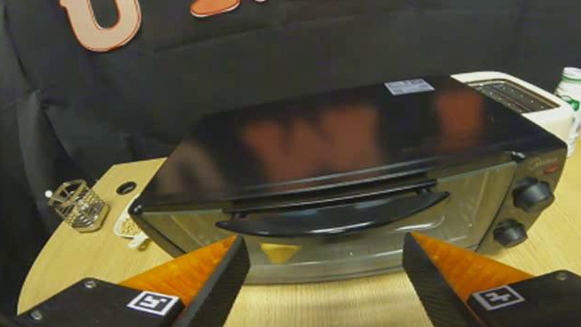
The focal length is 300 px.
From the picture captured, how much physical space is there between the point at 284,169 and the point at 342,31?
56.6cm

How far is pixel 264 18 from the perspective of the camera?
2.148 feet

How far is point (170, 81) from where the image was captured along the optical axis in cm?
77.9

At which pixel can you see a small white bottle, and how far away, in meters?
(577, 99), 0.335 meters

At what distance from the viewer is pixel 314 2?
619 mm

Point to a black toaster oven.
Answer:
(352, 161)

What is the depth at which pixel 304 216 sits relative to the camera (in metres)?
0.210

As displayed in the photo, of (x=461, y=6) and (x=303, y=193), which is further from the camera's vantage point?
(x=461, y=6)

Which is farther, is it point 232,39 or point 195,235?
point 232,39

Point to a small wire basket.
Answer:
(78, 205)

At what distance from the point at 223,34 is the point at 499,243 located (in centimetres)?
74.7

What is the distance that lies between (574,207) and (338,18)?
67.2 cm

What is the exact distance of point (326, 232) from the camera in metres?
0.196

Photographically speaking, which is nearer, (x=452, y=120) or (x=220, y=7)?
(x=452, y=120)

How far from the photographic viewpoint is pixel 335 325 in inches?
11.23

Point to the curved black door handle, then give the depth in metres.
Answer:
(330, 219), 0.203 metres

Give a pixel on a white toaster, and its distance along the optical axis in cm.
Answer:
[520,103], 37.3 cm

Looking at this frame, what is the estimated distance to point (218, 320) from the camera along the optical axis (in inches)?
4.15

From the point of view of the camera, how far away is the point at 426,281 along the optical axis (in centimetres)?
11.3

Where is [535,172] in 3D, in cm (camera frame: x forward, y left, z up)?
(19.0, -19.8, -1.4)

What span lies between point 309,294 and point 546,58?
0.948 metres

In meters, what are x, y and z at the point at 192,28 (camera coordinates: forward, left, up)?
(0.677, 0.262, 0.387)
